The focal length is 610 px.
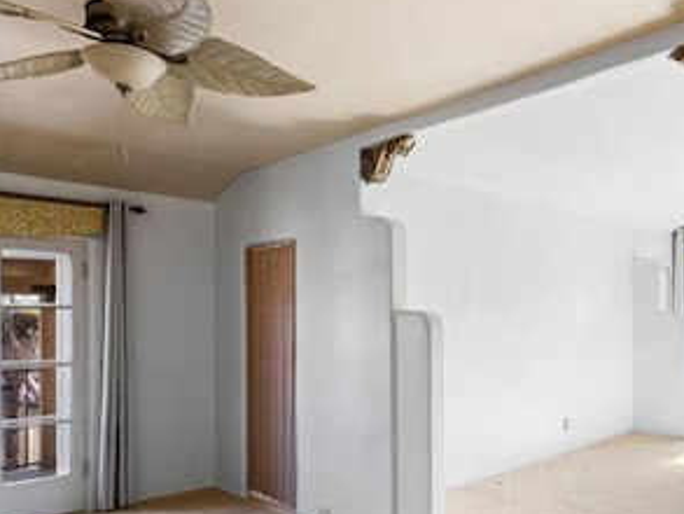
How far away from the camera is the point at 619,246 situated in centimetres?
630

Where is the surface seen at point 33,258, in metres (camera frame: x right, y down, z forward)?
(-2.26, 0.05, 5.14)

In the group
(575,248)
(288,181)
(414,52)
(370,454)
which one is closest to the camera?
(414,52)

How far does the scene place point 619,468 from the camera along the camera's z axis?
15.6ft

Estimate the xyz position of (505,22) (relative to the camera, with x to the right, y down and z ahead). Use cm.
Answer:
(69, -94, 251)

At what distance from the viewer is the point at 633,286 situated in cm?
650

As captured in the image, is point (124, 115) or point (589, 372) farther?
point (589, 372)

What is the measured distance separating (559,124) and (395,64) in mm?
1291

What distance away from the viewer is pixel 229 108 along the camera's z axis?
12.5 feet

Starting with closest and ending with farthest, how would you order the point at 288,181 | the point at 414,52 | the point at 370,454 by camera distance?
1. the point at 414,52
2. the point at 370,454
3. the point at 288,181

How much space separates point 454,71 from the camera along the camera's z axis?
119 inches

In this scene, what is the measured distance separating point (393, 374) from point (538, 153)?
1865 millimetres

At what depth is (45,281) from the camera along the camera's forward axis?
5187 millimetres

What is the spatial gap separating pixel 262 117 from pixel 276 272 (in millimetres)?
1434

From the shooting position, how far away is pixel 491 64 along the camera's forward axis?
115 inches

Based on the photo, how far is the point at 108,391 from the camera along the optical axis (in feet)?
16.8

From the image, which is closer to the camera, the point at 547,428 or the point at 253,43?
the point at 253,43

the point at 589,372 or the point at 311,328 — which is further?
the point at 589,372

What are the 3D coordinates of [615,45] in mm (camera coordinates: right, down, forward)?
(1201, -911, 2585)

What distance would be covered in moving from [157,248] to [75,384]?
1.26m

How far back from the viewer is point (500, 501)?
13.2 ft

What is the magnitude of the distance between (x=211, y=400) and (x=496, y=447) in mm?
2586

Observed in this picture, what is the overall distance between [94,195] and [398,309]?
285cm
